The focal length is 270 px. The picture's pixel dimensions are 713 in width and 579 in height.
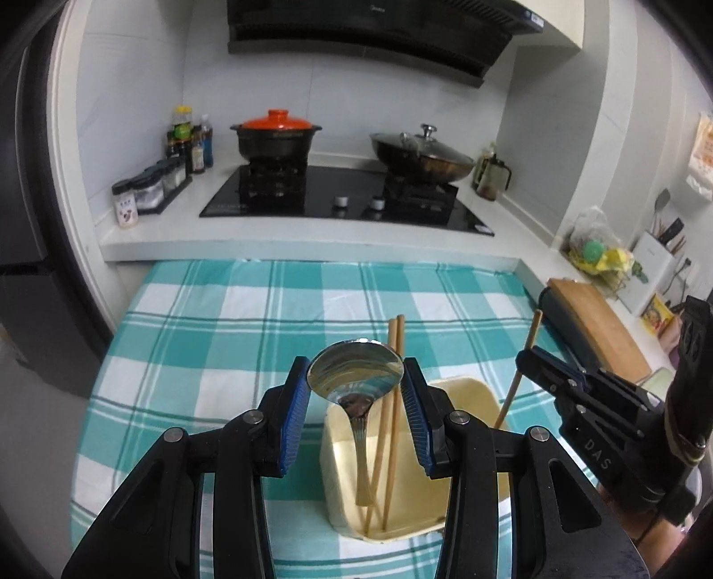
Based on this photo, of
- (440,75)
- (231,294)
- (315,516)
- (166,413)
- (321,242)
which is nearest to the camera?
(315,516)

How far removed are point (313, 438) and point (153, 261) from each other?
506 millimetres

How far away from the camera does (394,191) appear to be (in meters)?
0.747

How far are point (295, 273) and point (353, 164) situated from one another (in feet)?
2.085

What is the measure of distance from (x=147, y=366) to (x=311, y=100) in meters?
0.926

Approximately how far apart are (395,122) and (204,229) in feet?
2.553

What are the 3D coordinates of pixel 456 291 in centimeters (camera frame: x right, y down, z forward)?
(21.3, -0.8, 54.8)

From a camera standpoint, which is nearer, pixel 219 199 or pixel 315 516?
pixel 315 516

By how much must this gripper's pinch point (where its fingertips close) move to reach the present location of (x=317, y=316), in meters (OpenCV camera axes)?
(-0.060, -0.001, 0.313)

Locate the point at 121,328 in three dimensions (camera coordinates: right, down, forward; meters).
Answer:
(-0.399, 0.056, 0.345)

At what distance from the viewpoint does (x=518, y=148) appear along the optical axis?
80.3cm

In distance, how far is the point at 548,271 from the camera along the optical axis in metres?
0.588

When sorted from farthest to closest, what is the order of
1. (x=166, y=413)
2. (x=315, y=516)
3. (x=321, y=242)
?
(x=321, y=242)
(x=166, y=413)
(x=315, y=516)

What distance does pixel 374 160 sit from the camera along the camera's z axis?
0.959 m

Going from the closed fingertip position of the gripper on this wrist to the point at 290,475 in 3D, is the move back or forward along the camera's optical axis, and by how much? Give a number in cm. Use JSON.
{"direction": "forward", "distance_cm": 12.3}

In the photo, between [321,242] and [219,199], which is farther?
[219,199]

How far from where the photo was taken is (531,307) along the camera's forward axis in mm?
551

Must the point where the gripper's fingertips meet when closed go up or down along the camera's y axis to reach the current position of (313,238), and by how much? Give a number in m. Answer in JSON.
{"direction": "up", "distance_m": 0.144}

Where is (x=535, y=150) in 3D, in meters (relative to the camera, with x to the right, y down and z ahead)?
(0.644, -0.514, 0.722)

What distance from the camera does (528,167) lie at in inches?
30.53

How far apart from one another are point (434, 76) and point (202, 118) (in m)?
0.834

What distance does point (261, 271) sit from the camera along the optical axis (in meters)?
0.505

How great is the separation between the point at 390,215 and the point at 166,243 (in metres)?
0.511

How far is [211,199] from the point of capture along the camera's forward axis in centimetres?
60.0

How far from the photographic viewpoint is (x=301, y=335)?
0.411 m

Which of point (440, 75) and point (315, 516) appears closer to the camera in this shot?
point (315, 516)

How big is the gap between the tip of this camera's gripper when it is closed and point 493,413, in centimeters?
17.9
